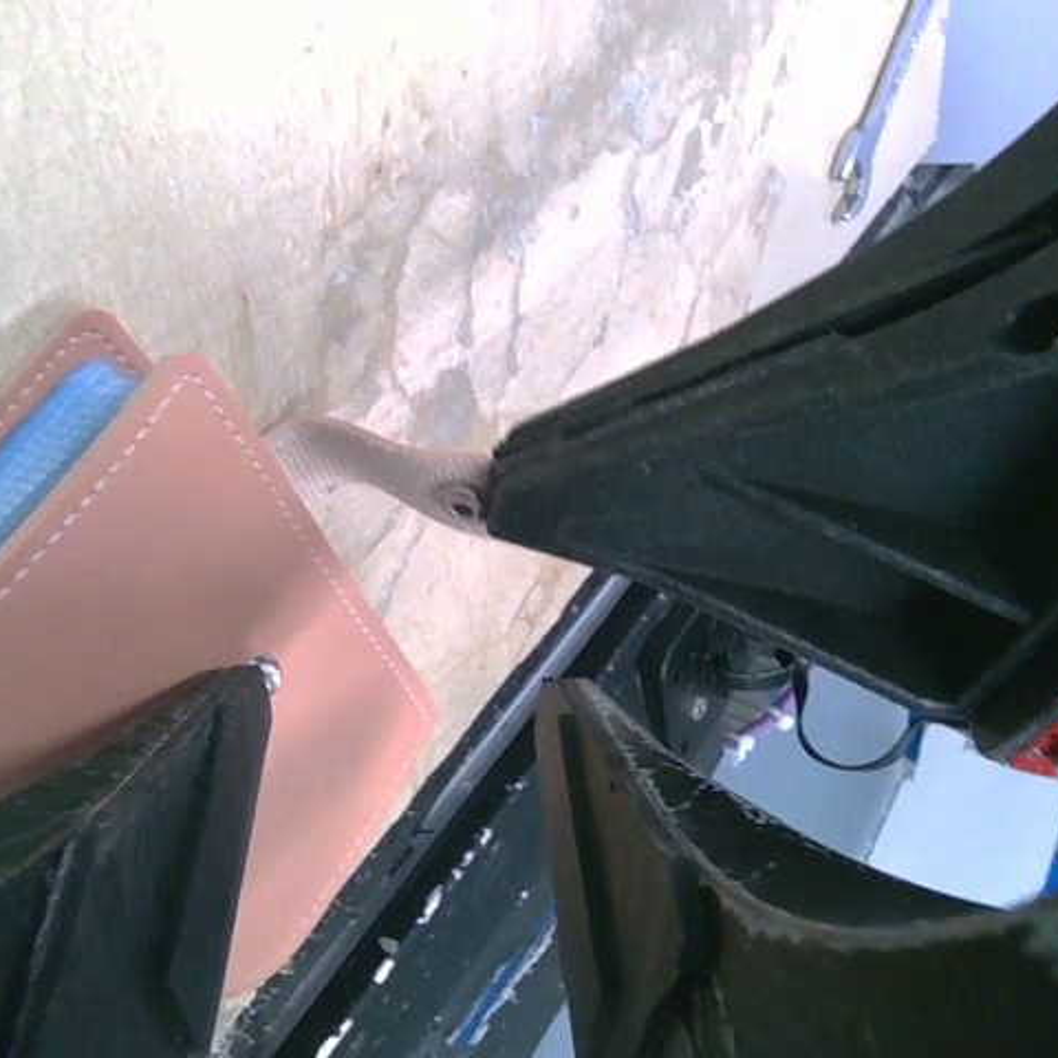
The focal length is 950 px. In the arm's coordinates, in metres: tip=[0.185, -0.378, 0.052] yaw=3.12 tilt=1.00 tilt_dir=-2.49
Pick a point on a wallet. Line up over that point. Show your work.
Wallet: at (100, 560)
Spot straight below the gripper: (297, 653)
Gap right in the image ~ -0.037 m
Gap up in the image ~ 0.026 m
Image right, in the arm's axes = (cos(yaw), sin(yaw)) = (cos(3.12), sin(3.12)) = (-1.000, 0.022)
Image up, in the arm's axes = (-sin(yaw), cos(yaw)) = (-0.022, -1.000)
Move = gap right * image right + gap up * image up = -0.037 * (-1.000, 0.022) + 0.026 * (-0.022, -1.000) = (0.036, -0.027) m
Goal = tip + move = (0.185, -0.378) + (0.036, -0.027) = (0.221, -0.405) m
Length of the move = sqrt(0.036**2 + (-0.027)**2) = 0.045 m
Lined up before moving (within 0.02 m)? 0.045 >= 0.02, so no
